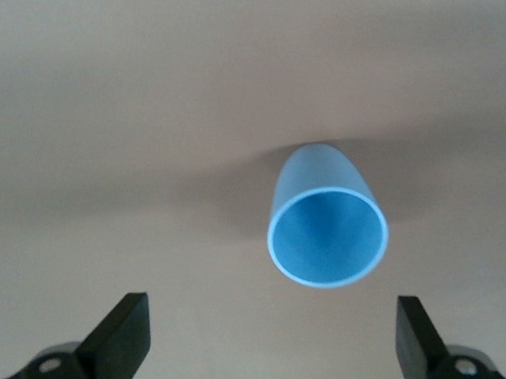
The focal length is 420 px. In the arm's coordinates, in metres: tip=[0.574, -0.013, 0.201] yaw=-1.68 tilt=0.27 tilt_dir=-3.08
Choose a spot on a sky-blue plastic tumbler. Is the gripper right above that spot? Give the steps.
Sky-blue plastic tumbler: at (327, 215)
Spot straight below the gripper: (277, 133)
Offset right in the image ≈ 0.041 m
Offset up in the image ≈ -0.068 m
Image right, in the arm's axes = (cos(yaw), sin(yaw)) = (cos(-1.68), sin(-1.68)) = (-0.109, -0.994)
Image up, in the arm's axes = (-sin(yaw), cos(yaw)) = (0.994, -0.109)
Move = offset right × image right + offset up × image up = 0.041 × (-0.109, -0.994) + (-0.068) × (0.994, -0.109) = (-0.072, -0.033) m
New position = tip + move = (0.574, -0.013) + (-0.072, -0.033) = (0.502, -0.046) m
Distance to move = √((-0.072)² + (-0.033)²) = 0.079 m
Lined up (within 0.02 m)? 0.079 ≥ 0.02, so no
